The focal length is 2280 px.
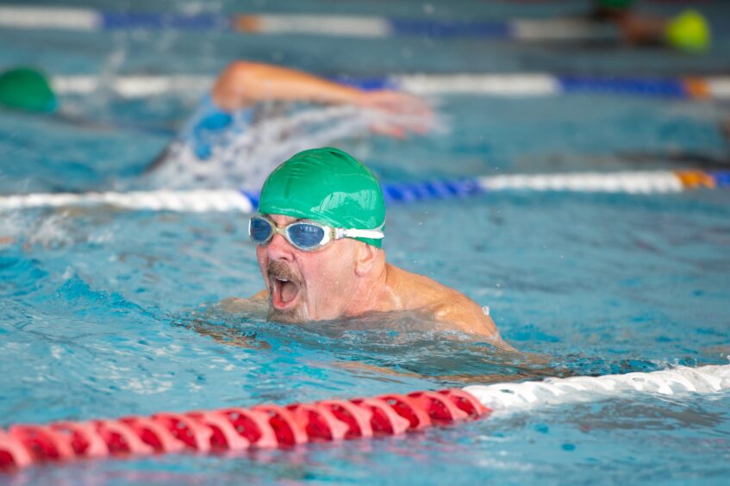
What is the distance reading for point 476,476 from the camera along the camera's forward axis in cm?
461

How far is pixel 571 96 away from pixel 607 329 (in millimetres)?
9651

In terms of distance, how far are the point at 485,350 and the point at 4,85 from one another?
6.61 m

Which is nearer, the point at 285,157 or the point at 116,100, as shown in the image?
the point at 285,157

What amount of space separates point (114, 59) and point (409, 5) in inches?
294

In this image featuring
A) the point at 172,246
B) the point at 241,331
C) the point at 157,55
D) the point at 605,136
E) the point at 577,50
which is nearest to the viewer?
the point at 241,331

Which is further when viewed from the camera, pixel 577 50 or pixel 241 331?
pixel 577 50

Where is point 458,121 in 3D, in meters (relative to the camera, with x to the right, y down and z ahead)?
(0.61, -0.80, 15.00)

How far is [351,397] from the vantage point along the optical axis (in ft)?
17.9

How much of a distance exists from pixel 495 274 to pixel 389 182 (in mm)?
2925

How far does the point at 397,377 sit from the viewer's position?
5773 millimetres

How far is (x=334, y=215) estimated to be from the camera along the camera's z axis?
235 inches

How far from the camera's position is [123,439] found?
181 inches

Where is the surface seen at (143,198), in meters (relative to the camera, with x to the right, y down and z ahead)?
(-0.94, -0.19, 9.70)

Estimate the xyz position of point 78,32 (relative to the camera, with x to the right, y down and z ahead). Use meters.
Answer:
(-2.35, -1.73, 18.80)

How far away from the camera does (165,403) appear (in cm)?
520

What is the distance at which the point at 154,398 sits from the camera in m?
5.26

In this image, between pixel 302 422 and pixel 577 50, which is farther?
pixel 577 50

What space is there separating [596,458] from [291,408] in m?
0.70

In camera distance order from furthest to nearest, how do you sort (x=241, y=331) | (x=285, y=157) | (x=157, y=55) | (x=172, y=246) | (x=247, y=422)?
1. (x=157, y=55)
2. (x=285, y=157)
3. (x=172, y=246)
4. (x=241, y=331)
5. (x=247, y=422)

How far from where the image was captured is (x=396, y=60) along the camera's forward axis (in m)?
18.6

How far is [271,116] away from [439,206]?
3.01 ft

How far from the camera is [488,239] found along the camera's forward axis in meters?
9.98
